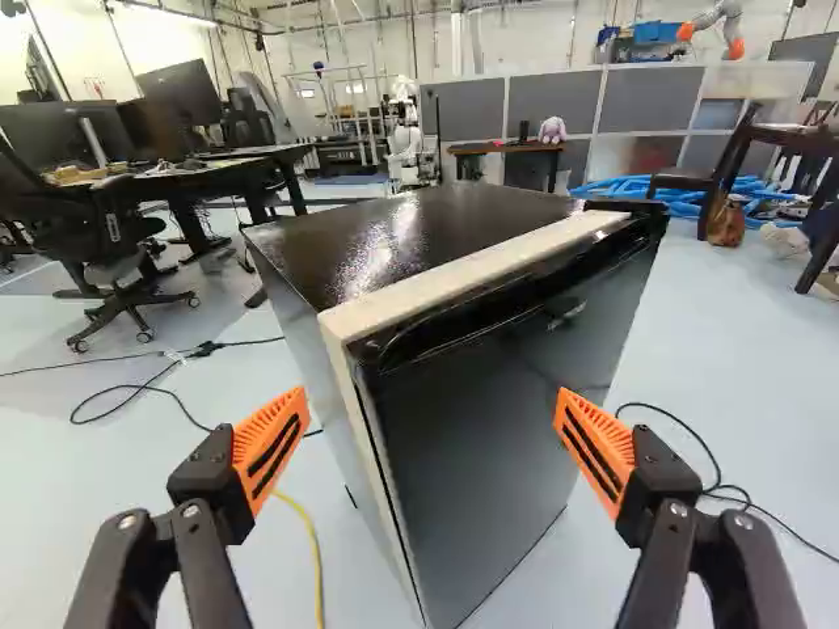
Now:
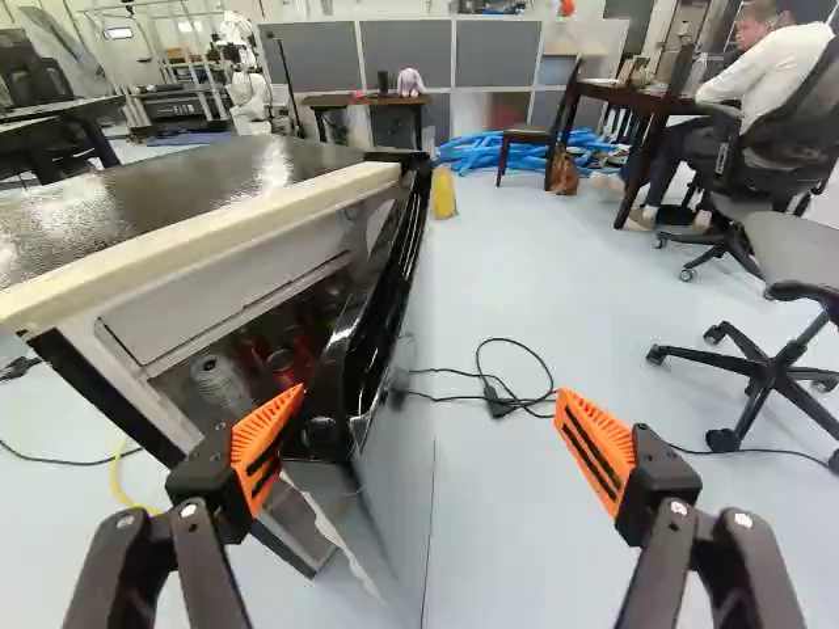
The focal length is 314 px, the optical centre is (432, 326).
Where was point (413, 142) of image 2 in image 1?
[546, 185]
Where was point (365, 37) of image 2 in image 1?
[512, 91]
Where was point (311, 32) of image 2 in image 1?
[465, 89]
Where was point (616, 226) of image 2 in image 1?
[799, 290]
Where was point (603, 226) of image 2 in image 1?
[778, 288]
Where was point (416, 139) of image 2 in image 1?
[549, 182]
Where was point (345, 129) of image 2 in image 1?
[480, 173]
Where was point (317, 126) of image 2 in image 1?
[456, 171]
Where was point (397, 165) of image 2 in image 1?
[628, 215]
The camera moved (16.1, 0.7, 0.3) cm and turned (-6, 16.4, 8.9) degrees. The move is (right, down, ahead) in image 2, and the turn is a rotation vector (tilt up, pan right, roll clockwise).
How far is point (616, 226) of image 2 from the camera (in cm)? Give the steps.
Match in image 1: (799, 290)
Lens distortion: too large to triangulate
Estimated depth: about 216.5 cm
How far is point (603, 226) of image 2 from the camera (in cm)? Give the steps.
Match in image 1: (778, 288)
Lens distortion: too large to triangulate
Estimated depth: about 220.3 cm
